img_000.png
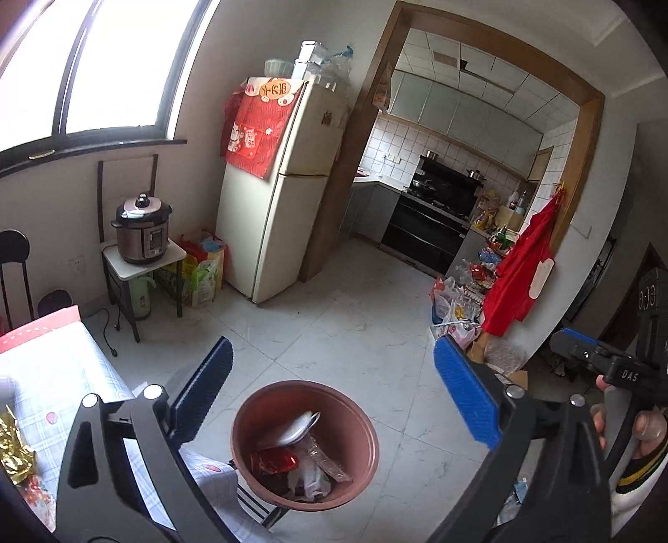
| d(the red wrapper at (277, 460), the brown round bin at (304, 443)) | 0.07 m |
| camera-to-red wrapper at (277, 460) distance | 0.38 m |
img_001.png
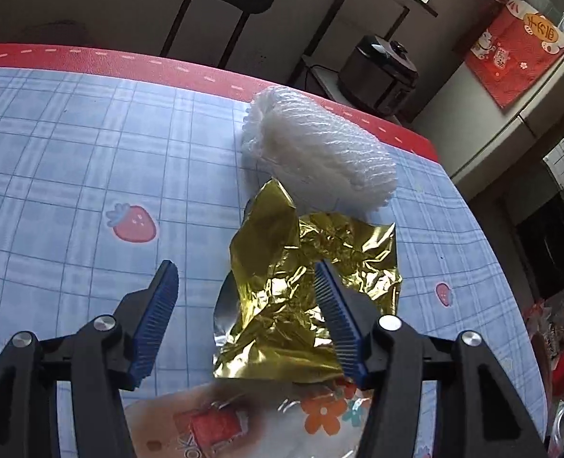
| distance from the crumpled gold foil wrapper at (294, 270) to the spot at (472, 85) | 1.56 m |
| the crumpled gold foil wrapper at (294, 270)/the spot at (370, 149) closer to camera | The crumpled gold foil wrapper at (294, 270) |
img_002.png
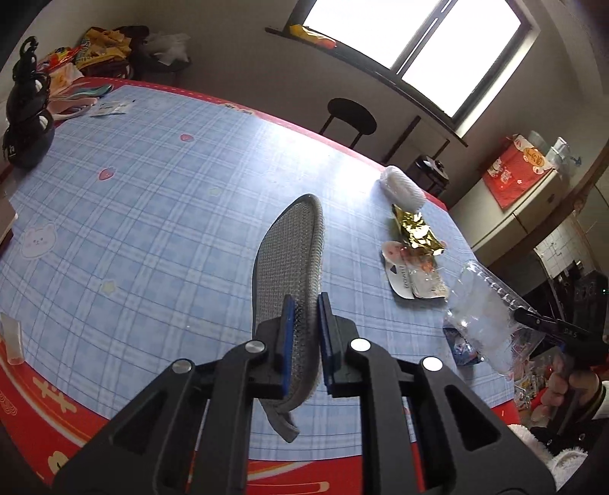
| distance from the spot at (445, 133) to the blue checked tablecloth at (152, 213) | 1.75 m |
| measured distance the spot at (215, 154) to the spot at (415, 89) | 1.49 m |
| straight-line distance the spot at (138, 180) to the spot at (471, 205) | 2.03 m |
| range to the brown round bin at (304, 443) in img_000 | 0.40 m |
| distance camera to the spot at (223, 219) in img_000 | 1.51 m |
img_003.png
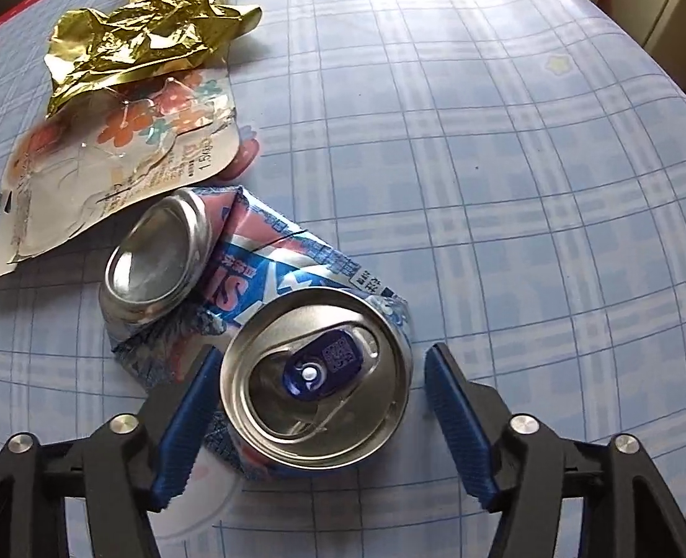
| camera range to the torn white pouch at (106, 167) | 0.15 m |
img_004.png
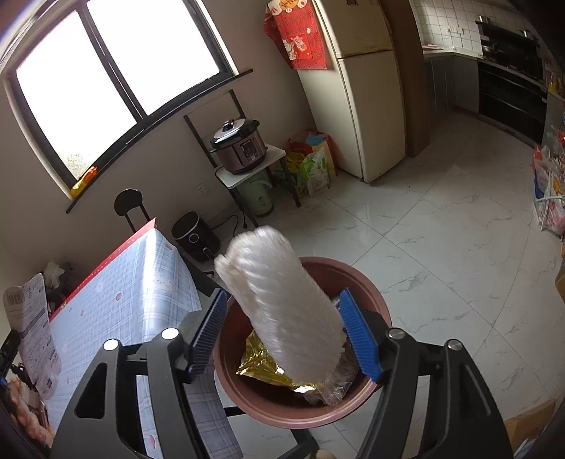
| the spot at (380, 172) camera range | 1.35 m |
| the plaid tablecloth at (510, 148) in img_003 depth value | 0.15 m |
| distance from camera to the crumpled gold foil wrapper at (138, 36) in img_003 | 0.17 m |
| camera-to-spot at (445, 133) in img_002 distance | 1.31 m |
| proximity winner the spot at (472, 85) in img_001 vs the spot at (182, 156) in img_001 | The spot at (182, 156) in img_001 |
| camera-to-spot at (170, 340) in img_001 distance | 0.14 m |
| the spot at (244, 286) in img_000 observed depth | 1.59 m |
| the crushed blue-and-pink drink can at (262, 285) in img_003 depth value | 0.12 m |
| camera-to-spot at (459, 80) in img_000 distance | 2.03 m |
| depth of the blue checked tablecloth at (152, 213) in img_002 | 0.24 m |
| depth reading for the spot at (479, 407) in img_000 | 0.07 m |
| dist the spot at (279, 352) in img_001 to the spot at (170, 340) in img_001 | 0.06 m |
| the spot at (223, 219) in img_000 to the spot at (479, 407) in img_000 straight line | 1.67 m |
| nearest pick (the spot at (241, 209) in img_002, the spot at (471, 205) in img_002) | The spot at (241, 209) in img_002 |
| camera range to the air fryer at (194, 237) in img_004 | 1.32 m |
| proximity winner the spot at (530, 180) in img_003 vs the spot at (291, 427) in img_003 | The spot at (291, 427) in img_003 |
